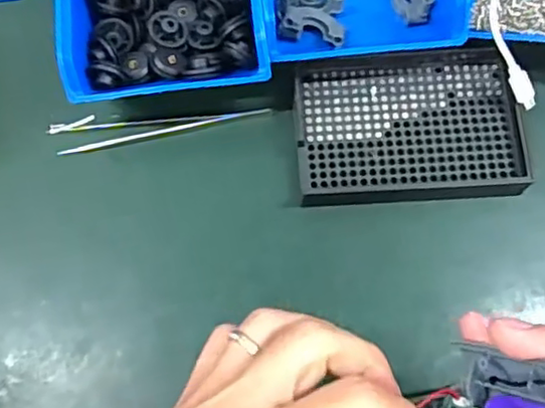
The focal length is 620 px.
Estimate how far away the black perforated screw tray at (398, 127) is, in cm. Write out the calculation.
Opposite edges: (295, 139), (521, 122)
Real span parallel to the image plane ≈ 13.9 cm
Span in pixels = sqrt((521 - 295)^2 + (139 - 122)^2) = 227 px
Depth = focal length * real span / span in pixels = 620 * 13.9 / 227 = 38.0 cm
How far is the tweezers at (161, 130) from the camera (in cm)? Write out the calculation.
Opposite edges: (65, 147), (272, 112)
Real span parallel to the image plane ≈ 13.1 cm
Span in pixels = sqrt((272 - 65)^2 + (147 - 112)^2) = 210 px
Depth = focal length * real span / span in pixels = 620 * 13.1 / 210 = 38.7 cm
